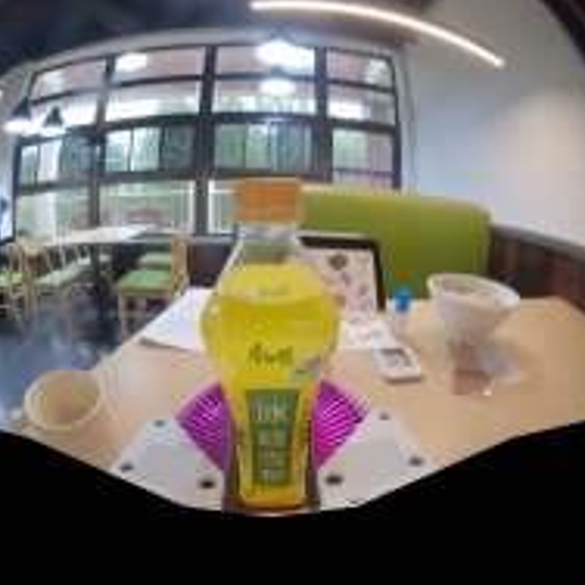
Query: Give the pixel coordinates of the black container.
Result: black container not found
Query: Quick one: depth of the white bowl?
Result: around 1.2 ft
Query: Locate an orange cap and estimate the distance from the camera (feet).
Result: (x=269, y=203), 0.3 ft
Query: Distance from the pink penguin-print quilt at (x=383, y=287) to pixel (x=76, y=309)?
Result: not in the image
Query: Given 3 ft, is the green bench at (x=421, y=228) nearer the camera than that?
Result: nope
